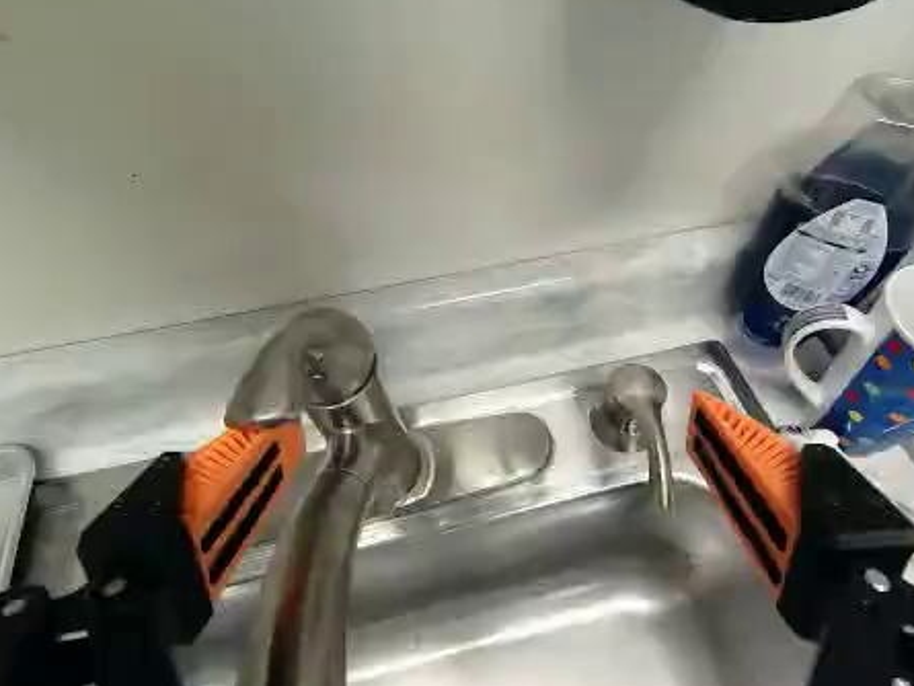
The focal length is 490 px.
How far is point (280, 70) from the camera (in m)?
0.235
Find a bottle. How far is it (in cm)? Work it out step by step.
Pixel: (845, 218)
Edges: (790, 170), (908, 249)
Size in the image = √((908 - 790)² + (249 - 170)²) = 142 px
Real size ≈ 8.7 cm
Depth = focal length · real size / size in the image = 490 · 8.7 / 142 = 30.0 cm
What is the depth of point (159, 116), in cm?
23.7
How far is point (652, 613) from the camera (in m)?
0.474
